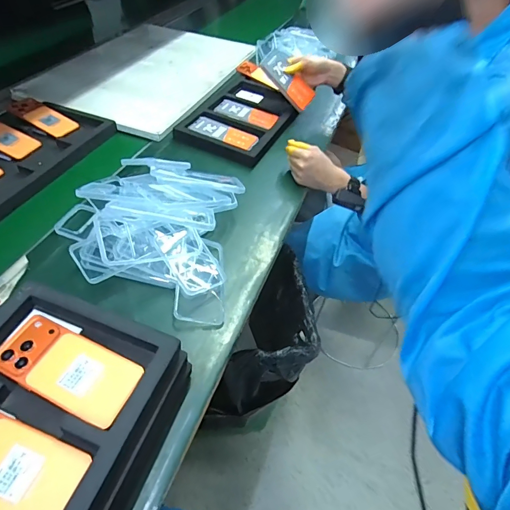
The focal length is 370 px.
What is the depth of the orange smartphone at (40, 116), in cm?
89.8
